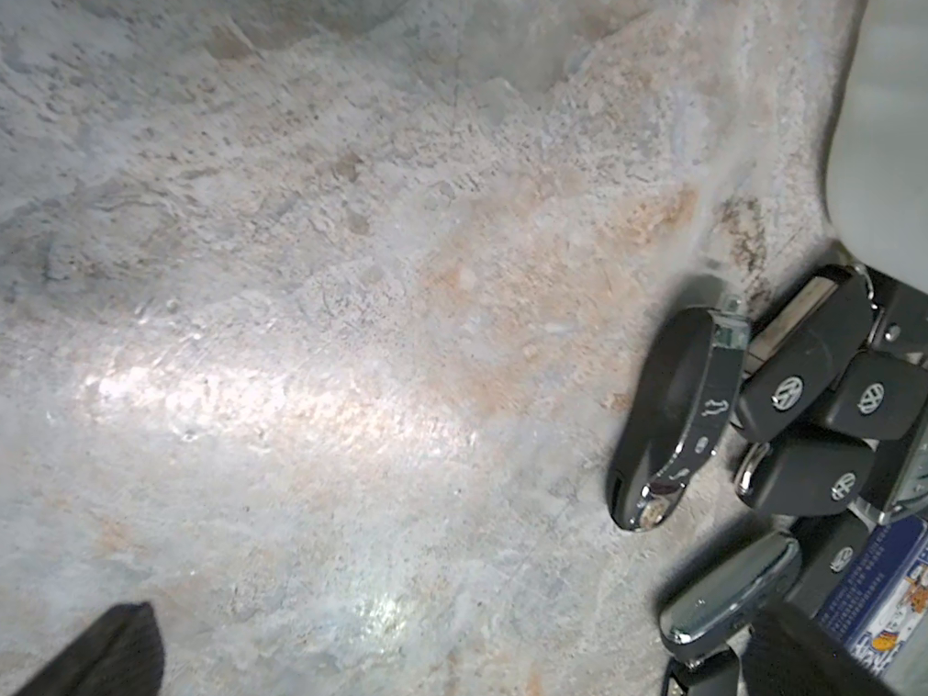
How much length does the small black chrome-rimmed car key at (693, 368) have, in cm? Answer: I'd guess 7.6 centimetres.
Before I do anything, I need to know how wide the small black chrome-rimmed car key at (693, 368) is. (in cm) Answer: Approximately 2.9 centimetres.
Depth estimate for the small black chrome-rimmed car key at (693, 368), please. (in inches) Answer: 7.6 inches or so.
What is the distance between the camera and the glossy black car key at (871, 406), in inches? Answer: 9.4 inches.
